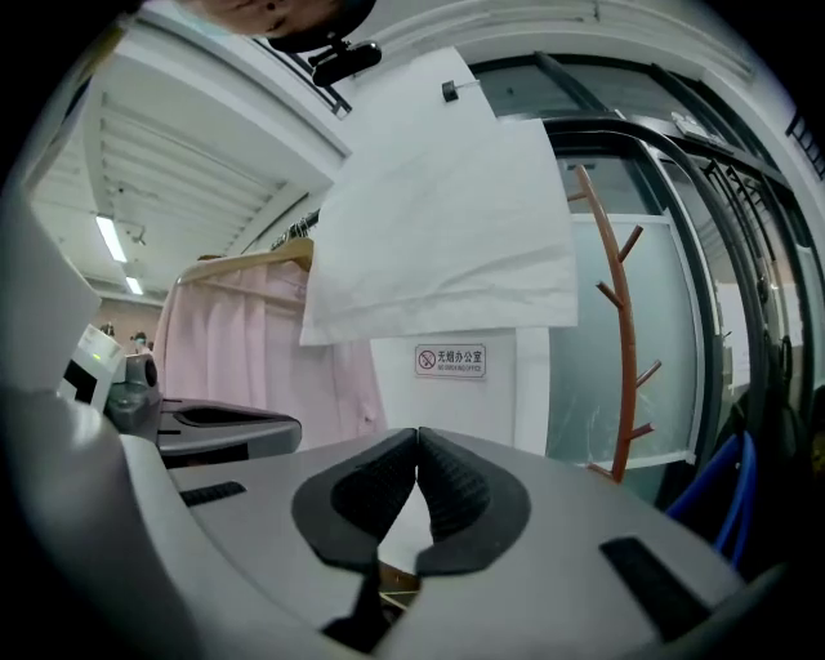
Length of the straight line joining the cloth at (253, 333) and the small white no-smoking sign at (436, 361)?
=> 526 millimetres.
60 millimetres of clearance, enough for the small white no-smoking sign at (436, 361)?
=> No.
Estimate how far from the lens the cloth at (253, 333) is.
=> 288 millimetres.
Longest side of the small white no-smoking sign at (436, 361) — how long?
=> 239 millimetres.
